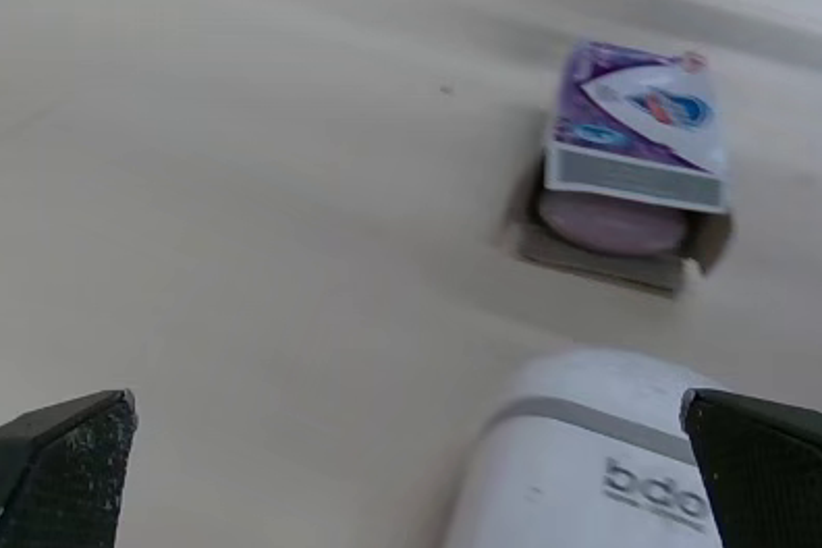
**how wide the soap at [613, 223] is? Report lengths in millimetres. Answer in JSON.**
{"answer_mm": 18}

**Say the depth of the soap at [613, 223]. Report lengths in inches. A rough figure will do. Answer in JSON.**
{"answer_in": 10}

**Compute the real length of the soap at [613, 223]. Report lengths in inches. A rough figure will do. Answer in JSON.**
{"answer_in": 2}

